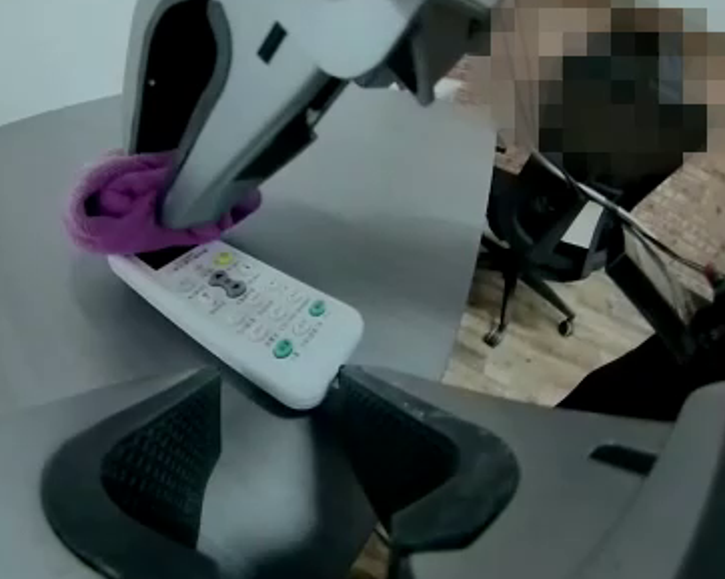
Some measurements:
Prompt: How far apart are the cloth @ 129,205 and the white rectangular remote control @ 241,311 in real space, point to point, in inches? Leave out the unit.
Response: 2.7

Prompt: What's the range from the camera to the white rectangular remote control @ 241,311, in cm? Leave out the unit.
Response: 11.1

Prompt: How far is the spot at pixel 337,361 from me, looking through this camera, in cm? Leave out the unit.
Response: 9.4

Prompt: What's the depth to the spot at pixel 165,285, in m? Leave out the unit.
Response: 0.113

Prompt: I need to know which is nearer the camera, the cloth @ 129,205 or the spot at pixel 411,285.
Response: cloth @ 129,205

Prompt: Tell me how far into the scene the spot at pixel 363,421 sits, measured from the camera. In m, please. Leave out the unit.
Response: 0.076

